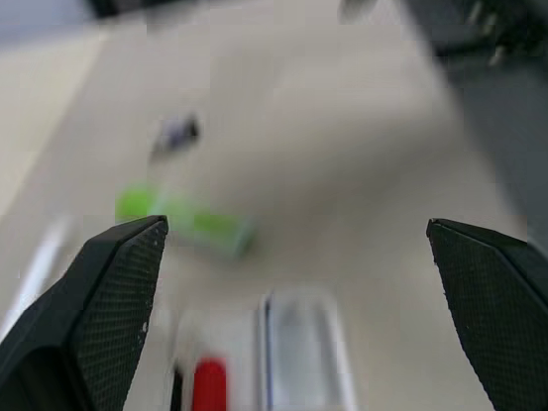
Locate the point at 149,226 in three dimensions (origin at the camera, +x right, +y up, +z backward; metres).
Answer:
(-0.029, -0.005, -0.092)

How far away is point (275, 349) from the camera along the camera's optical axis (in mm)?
220

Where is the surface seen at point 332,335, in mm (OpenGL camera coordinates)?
(32, -72, -216)

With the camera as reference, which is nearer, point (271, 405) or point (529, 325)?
point (529, 325)

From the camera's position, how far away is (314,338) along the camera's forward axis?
218 millimetres

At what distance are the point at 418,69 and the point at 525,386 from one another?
15.19 inches

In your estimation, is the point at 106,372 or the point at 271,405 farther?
the point at 271,405

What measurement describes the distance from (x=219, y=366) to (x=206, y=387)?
0.045ft

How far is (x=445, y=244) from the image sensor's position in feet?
0.316

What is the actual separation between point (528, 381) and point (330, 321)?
0.163 m

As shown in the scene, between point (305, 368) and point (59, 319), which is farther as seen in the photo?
point (305, 368)

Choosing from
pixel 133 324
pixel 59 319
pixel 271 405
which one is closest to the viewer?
pixel 59 319

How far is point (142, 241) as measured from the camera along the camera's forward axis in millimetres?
84

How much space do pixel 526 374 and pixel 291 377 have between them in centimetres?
15.9

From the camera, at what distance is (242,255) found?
277mm

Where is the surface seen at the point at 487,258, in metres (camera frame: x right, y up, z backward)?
(0.042, -0.010, -0.076)

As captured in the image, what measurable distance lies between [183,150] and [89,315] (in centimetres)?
34.4

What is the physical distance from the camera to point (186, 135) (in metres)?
0.408

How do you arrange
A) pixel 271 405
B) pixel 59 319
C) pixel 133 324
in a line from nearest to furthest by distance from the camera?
pixel 59 319 < pixel 133 324 < pixel 271 405

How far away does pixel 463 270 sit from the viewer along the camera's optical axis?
0.086 metres

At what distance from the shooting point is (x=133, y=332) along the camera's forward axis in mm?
79

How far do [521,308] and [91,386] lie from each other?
0.072 m

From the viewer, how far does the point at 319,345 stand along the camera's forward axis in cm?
21.5
